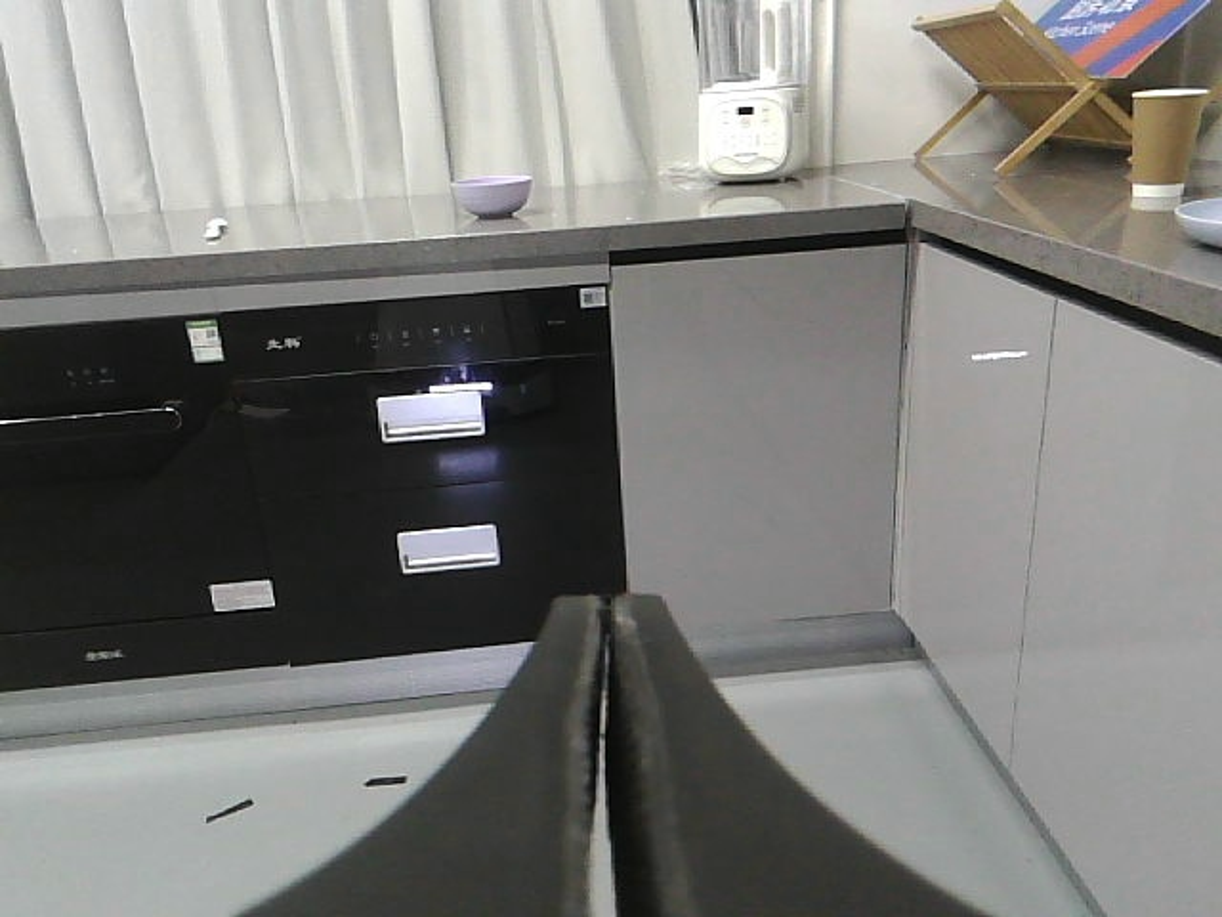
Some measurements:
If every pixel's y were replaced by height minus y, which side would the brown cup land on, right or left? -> right
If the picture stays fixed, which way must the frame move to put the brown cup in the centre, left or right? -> right
